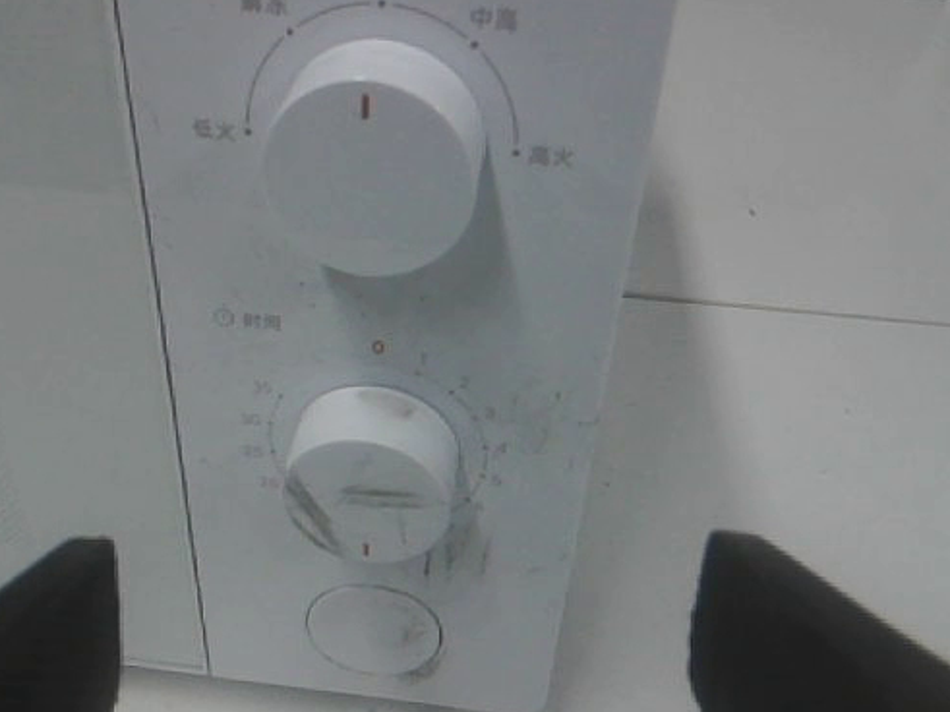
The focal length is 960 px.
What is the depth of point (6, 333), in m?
0.208
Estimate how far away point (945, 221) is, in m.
0.552
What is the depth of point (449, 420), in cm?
20.6
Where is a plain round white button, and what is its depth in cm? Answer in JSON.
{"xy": [374, 629], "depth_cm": 24.9}
